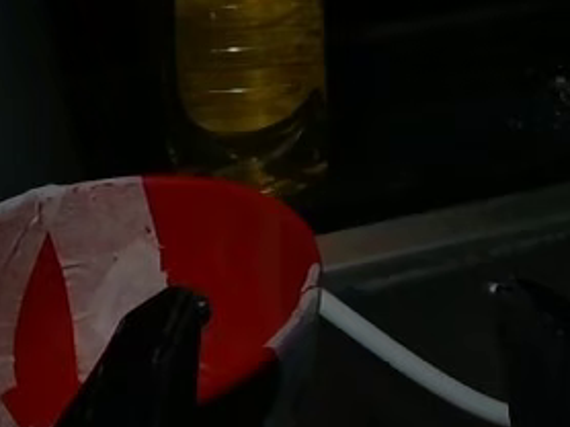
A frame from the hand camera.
**Let me know the depth of the red cup seen at 97,321. Roughly is fine.**
297 mm

**Assess if pixel 240,111 is at a larger distance from the camera than pixel 532,401. Answer yes or no.**
yes

**Under 600 mm from the camera, pixel 288,146? Answer yes or no.**
yes

**Checking: how far is pixel 261,74 from my camera right now? Roughly is fine.**
415 mm

